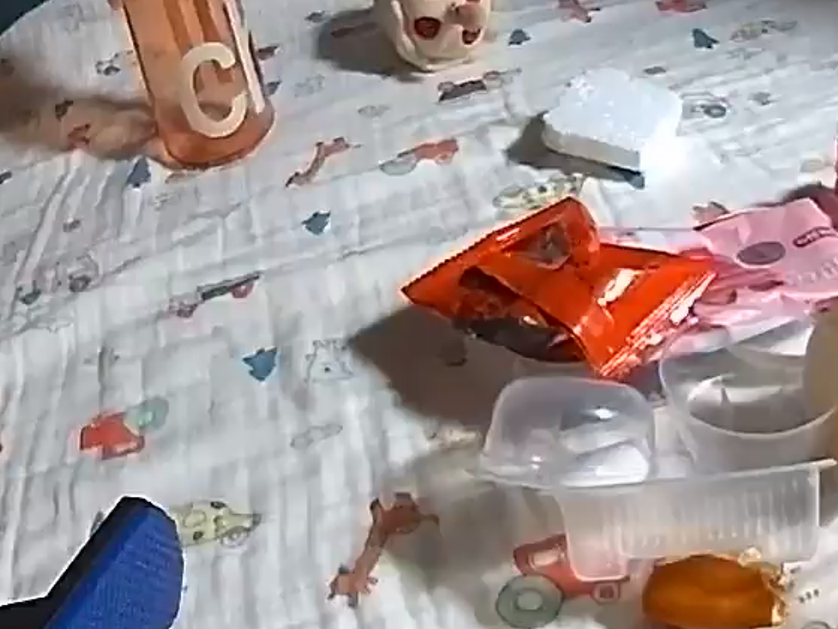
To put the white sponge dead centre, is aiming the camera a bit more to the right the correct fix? Yes.
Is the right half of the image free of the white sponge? No.
